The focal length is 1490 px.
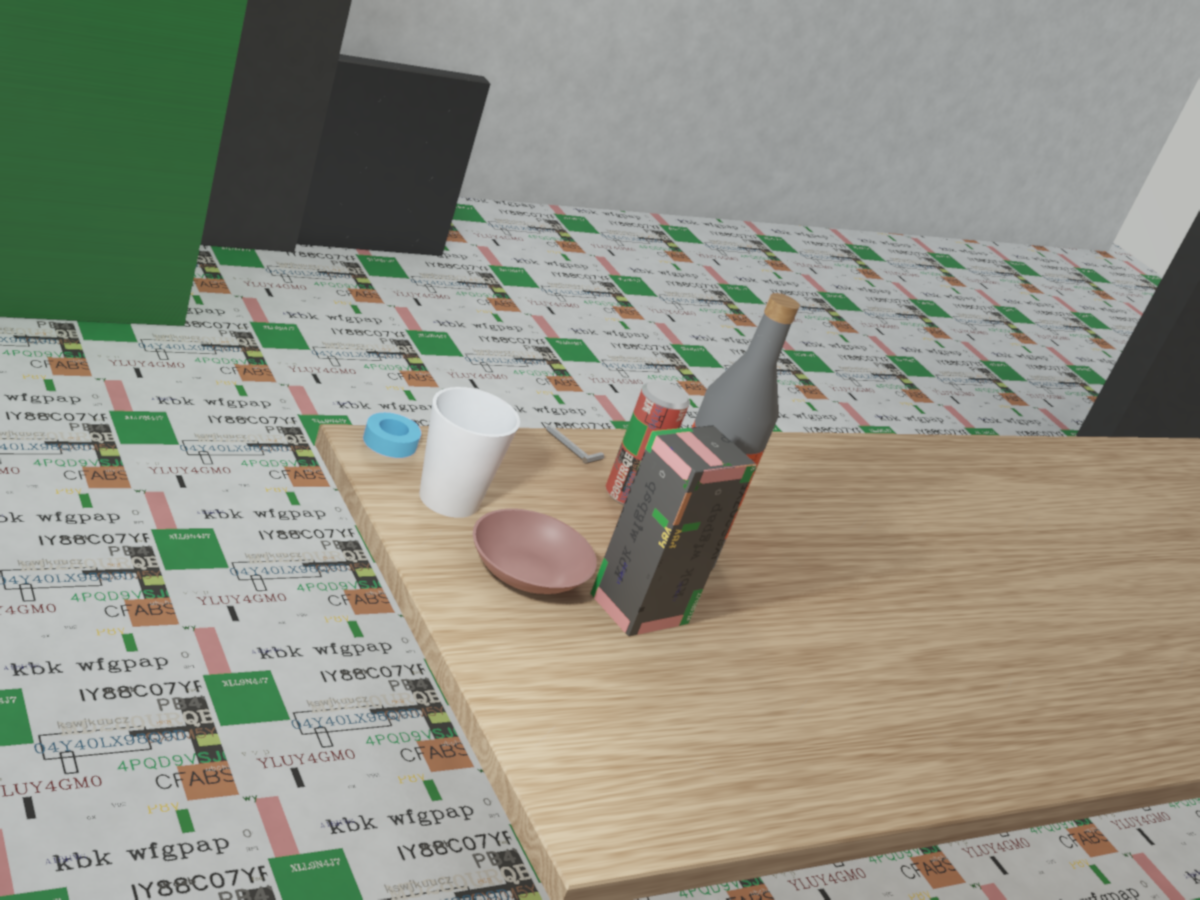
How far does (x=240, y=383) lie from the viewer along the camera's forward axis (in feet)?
10.651

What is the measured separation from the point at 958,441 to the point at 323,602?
1239 mm

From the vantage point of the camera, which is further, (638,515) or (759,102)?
(759,102)

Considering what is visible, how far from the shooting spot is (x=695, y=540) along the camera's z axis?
136.9cm

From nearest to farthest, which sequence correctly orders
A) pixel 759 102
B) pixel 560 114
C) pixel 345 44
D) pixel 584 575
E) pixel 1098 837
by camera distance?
pixel 584 575 < pixel 1098 837 < pixel 345 44 < pixel 560 114 < pixel 759 102

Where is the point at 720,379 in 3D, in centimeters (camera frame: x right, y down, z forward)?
(11.8, -6.9, 145.1)

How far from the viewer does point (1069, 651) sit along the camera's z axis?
1627mm

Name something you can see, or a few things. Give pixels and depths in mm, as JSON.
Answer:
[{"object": "bowl", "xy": [533, 551], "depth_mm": 1463}]

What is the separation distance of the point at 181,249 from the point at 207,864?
62.11 inches

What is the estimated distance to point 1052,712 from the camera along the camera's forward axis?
1.514 m

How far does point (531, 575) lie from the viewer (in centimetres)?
142.8

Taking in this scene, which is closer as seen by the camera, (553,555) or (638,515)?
(638,515)

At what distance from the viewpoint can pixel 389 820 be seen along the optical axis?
7.547ft

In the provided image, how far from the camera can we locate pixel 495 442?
56.22 inches

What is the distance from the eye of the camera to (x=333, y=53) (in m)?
3.599

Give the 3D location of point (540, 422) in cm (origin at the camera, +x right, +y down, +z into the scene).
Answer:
(-14.1, -6.5, 351.2)

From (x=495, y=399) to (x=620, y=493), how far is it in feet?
0.620

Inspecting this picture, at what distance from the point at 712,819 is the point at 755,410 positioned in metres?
0.406
